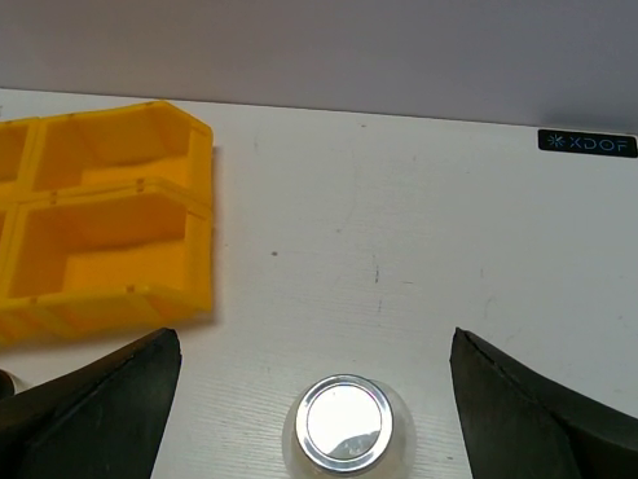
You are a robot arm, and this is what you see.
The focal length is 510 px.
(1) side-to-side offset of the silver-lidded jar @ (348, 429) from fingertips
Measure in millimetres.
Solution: right by 15 mm
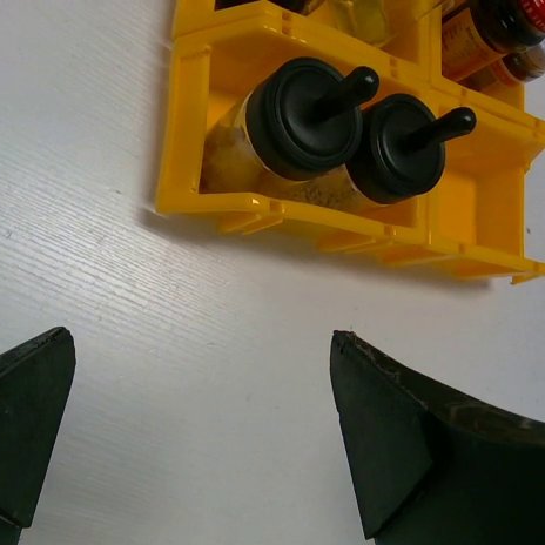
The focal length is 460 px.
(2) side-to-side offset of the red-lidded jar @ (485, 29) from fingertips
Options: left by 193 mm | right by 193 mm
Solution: right by 193 mm
